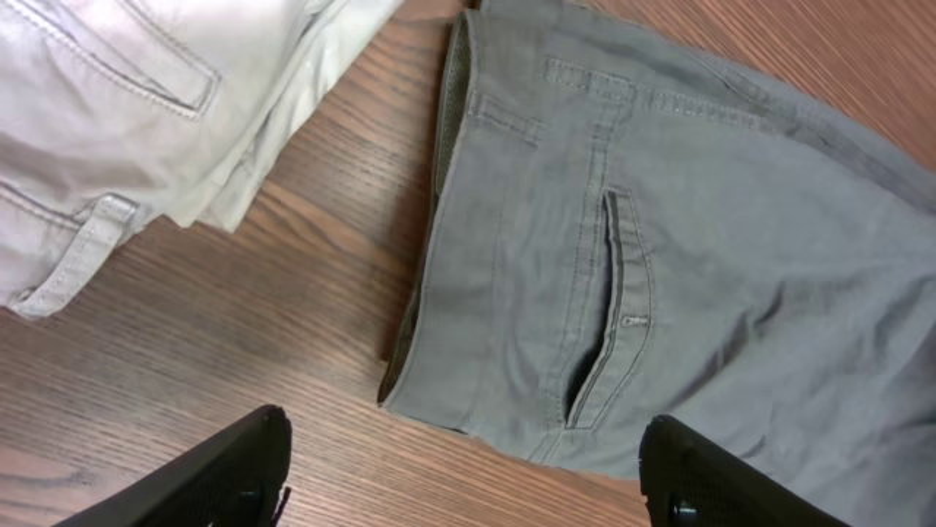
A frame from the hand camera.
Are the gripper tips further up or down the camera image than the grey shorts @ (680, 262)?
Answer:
Down
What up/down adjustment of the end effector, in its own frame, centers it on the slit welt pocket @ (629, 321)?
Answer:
Down by 3.1 inches
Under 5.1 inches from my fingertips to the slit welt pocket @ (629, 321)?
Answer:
No
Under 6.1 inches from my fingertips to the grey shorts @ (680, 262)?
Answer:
No
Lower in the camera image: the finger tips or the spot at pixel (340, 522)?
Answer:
The spot at pixel (340, 522)
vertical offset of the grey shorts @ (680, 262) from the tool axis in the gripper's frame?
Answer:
Down by 2.2 inches
